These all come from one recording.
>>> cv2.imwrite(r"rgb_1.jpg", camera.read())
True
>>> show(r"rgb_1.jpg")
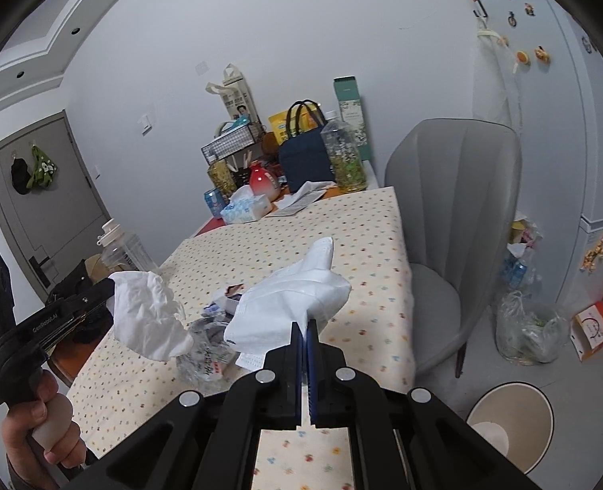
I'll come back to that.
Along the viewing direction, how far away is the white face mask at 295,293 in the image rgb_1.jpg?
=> 5.1in.
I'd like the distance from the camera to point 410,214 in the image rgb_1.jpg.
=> 28.2in.
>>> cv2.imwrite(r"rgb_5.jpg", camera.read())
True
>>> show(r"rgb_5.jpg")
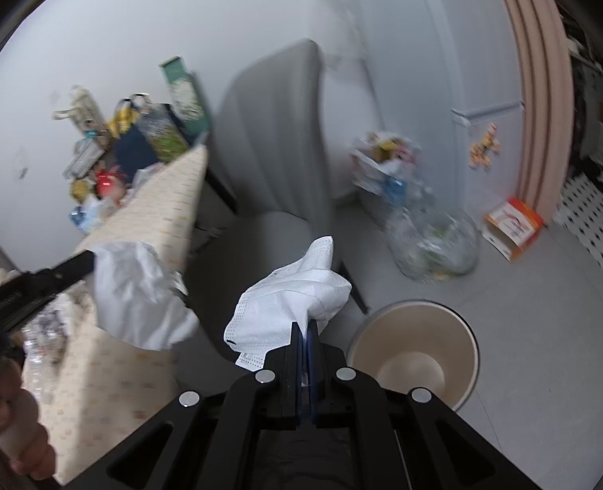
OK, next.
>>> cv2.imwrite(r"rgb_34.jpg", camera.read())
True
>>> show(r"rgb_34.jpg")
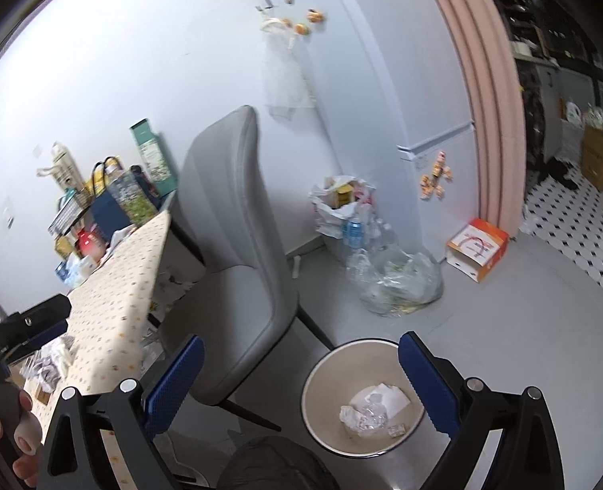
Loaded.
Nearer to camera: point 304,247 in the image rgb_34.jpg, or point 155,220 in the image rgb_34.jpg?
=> Point 155,220 in the image rgb_34.jpg.
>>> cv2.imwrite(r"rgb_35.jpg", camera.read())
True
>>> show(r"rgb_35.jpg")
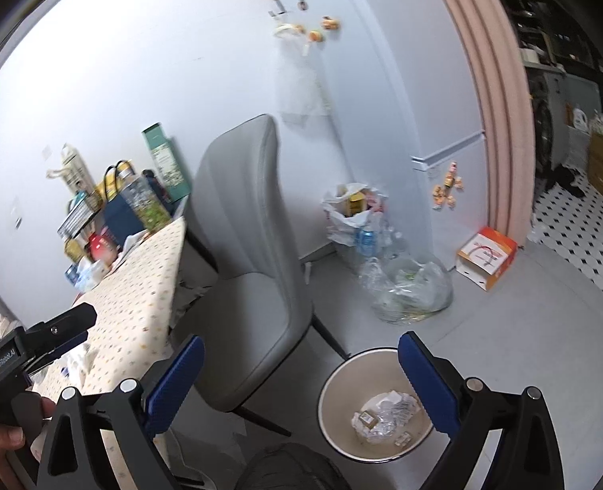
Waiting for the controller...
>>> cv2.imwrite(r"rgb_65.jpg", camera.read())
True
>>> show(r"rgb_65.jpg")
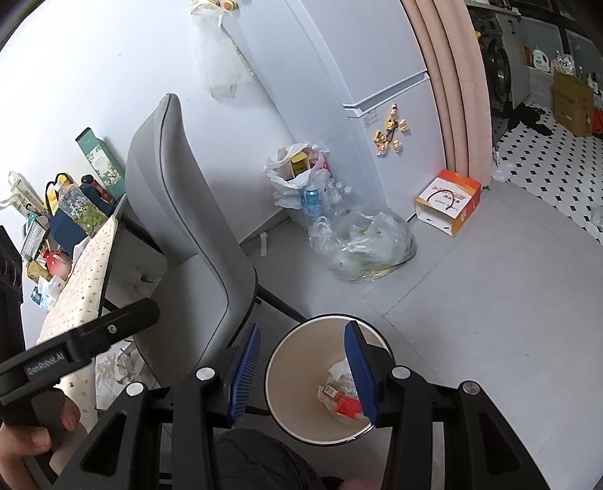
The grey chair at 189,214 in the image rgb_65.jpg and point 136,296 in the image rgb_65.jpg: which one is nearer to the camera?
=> The grey chair at 189,214 in the image rgb_65.jpg.
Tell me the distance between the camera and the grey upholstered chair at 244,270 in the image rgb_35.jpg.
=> 32.9in.
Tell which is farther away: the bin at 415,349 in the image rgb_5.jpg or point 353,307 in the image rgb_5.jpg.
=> Point 353,307 in the image rgb_5.jpg.
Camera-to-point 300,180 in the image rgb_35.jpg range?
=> 46.3in.
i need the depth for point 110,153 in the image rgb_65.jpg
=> 29.5in.
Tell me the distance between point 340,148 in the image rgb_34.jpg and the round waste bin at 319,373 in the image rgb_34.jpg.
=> 37.8in.
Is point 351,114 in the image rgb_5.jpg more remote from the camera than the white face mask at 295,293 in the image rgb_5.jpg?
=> Yep.
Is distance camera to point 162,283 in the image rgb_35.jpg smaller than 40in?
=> Yep.
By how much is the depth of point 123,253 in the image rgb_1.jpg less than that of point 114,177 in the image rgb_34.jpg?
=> 3.6in.
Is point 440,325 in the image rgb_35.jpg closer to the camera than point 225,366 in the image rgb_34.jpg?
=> Nope.
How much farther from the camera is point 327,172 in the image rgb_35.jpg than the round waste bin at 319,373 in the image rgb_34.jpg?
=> 29.3in.
